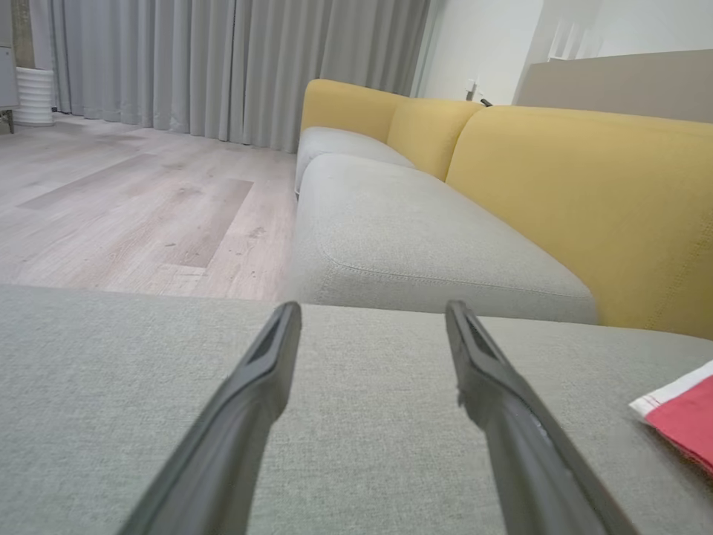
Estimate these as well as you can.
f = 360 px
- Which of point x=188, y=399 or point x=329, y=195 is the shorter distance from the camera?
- point x=188, y=399
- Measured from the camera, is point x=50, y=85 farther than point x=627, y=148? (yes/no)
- yes
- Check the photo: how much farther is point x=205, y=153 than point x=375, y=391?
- 241.8 cm
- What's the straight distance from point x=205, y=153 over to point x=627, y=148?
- 260.9 cm
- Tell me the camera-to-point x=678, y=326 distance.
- 60.9 cm
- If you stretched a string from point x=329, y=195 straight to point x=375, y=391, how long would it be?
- 68.1 cm
